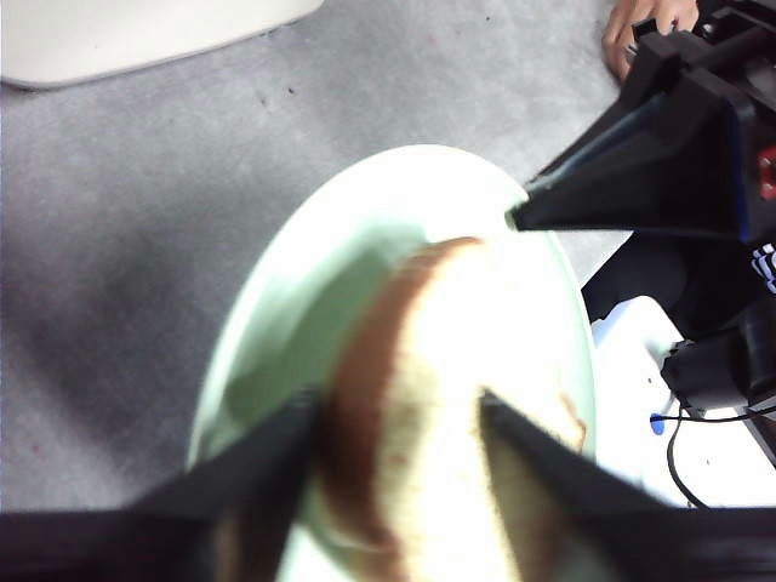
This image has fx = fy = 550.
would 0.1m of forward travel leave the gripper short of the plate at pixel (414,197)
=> No
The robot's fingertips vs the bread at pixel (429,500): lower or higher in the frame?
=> In the frame, the robot's fingertips appear higher than the bread at pixel (429,500).
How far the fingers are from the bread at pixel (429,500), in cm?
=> My estimate: 2.3cm.
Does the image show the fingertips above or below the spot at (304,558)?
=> In the image, the fingertips are above the spot at (304,558).
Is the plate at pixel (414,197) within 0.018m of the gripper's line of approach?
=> No
